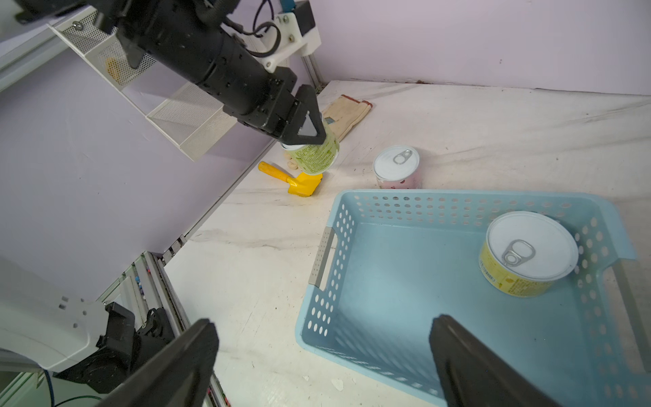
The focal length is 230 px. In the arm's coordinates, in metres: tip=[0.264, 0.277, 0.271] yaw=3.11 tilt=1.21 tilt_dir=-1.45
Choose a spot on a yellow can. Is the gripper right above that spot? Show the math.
Yellow can: pixel (529, 254)
Where the gripper would land: (390, 377)
Gap right in the picture: about 0.161 m
Gap up in the picture: about 0.095 m
Picture right, in the arm's axes = (cos(yaw), sin(yaw)) = (cos(3.11), sin(3.11)) = (-1.000, 0.032)
Picture up, in the arm's axes = (-sin(yaw), cos(yaw)) = (-0.032, -1.000)
Move = gap right * picture right + gap up * picture up = 0.161 * (-1.000, 0.032) + 0.095 * (-0.032, -1.000) = (-0.164, -0.090) m
Goal = tip + move = (0.264, 0.277) + (-0.164, -0.090) = (0.100, 0.187) m
Distance to move = sqrt((-0.164)^2 + (-0.090)^2) = 0.187 m
Lined up (within 0.02 m)? 0.187 >= 0.02, so no
